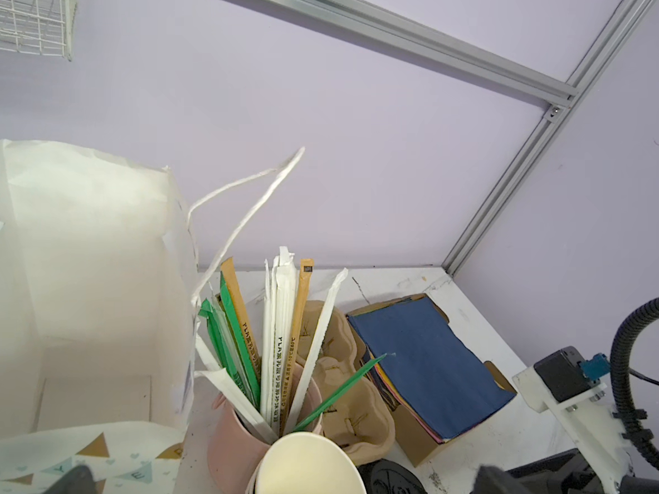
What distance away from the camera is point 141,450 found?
0.141 metres

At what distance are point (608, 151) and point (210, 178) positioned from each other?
2.267 ft

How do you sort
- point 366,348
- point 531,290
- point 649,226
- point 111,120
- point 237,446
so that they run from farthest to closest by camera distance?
point 531,290 > point 649,226 > point 366,348 > point 111,120 > point 237,446

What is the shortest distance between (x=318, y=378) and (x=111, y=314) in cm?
25.0

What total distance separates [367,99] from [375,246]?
303mm

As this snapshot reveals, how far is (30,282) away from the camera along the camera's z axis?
30.4 centimetres

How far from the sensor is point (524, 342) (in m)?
0.837

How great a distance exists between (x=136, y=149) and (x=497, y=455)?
0.642 m

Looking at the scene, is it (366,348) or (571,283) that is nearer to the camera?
(366,348)

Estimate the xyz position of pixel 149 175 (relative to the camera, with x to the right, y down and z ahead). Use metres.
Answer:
(-0.142, -0.052, 0.285)

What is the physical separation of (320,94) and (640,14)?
560 millimetres

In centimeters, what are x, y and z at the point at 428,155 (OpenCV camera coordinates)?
(17.5, -15.3, 71.9)

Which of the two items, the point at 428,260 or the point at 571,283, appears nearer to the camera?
the point at 571,283

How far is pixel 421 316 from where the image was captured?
0.651 m

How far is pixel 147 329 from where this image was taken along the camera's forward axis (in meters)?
0.376

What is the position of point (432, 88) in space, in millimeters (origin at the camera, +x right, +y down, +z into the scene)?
(158, -232, 633)

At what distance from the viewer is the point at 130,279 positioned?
0.333 meters

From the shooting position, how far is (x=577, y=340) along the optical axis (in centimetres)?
76.0

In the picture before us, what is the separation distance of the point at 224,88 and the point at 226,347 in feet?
1.049

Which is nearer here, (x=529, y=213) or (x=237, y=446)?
(x=237, y=446)

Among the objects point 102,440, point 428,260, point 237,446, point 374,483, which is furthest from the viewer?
point 428,260

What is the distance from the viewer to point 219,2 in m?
0.425

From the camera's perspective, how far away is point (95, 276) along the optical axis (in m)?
0.320
